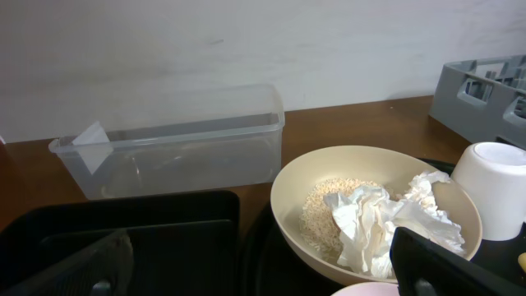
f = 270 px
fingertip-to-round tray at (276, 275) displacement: 0.013 metres to the right, 0.160 metres down, 0.114 metres forward.
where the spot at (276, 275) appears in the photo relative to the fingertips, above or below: Below.
